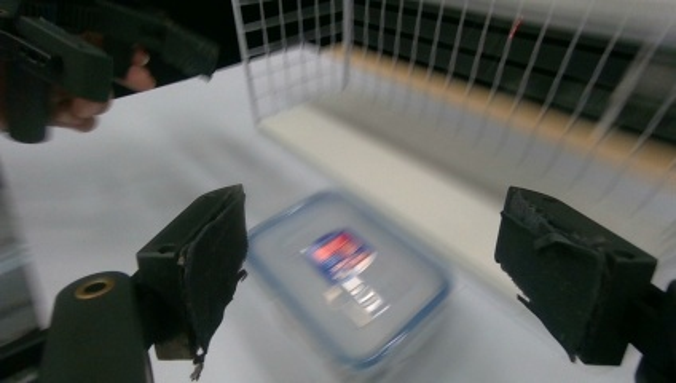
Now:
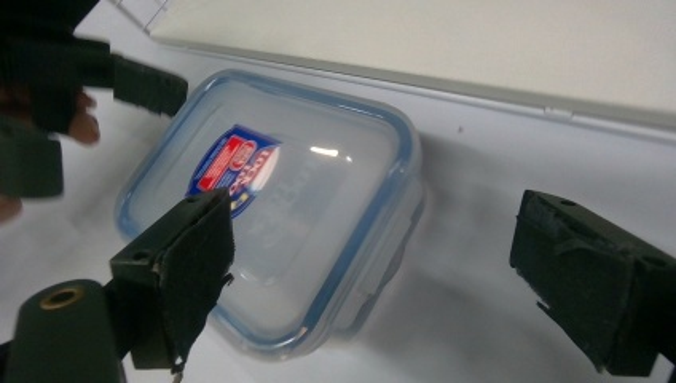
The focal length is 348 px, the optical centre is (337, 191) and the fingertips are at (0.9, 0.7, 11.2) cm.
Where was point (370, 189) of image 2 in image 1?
[423, 301]
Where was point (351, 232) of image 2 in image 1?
[409, 319]
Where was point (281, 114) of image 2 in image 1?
[376, 236]
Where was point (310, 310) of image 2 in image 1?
[379, 350]
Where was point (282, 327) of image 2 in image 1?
[360, 354]
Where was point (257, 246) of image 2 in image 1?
[351, 305]
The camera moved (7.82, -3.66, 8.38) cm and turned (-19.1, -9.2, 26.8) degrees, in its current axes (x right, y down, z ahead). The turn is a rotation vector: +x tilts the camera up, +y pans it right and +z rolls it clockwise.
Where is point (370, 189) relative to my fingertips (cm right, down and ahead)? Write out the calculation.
In image 1: (423, 301)
Lens distortion: small
Without the rotation = (423, 301) rotated by (19.1, 9.2, -26.8) degrees = (496, 123)
Disparity in x = 496 - 370 = 126 px
Pixels from centre = 496 - 337 = 159 px
Depth = (focal length * move right - pixels from centre * move ahead) / disparity = (348 * 7.82 - 159 * 8.38) / 126 = (2721.36 - 1332.42) / 126 = 1388.94 / 126 = 11.0 cm
Right of the camera = (x - centre x) * depth / focal length = (370 - 337) * 11.0 / 348 = 1.0 cm
Down from the camera = (y - centre y) * depth / focal length = (189 - 191) * 11.0 / 348 = -0.1 cm
Offset = (right, down, depth) - fingertips = (1.0, -0.1, 11.0) - (0.9, 0.7, 11.2) = (0.1, -0.8, -0.2) cm
Is that point where the fingertips would close? yes
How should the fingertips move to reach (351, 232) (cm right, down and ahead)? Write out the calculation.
In image 1: (409, 319)
Lens distortion: small
Without the rotation = (409, 319) rotated by (19.1, 9.2, -26.8) degrees = (488, 146)
Disparity in x = 488 - 351 = 137 px
Pixels from centre = 488 - 337 = 151 px
Depth = (focal length * move right - pixels from centre * move ahead) / disparity = (348 * 7.82 - 151 * 8.38) / 137 = (2721.36 - 1265.38) / 137 = 1455.98 / 137 = 10.6 cm
Right of the camera = (x - centre x) * depth / focal length = (351 - 337) * 10.6 / 348 = 0.4 cm
Down from the camera = (y - centre y) * depth / focal length = (232 - 191) * 10.6 / 348 = 1.2 cm
Offset = (right, down, depth) - fingertips = (0.4, 1.2, 10.6) - (0.9, 0.7, 11.2) = (-0.5, 0.5, -0.6) cm
Is that point where the fingertips would close? yes
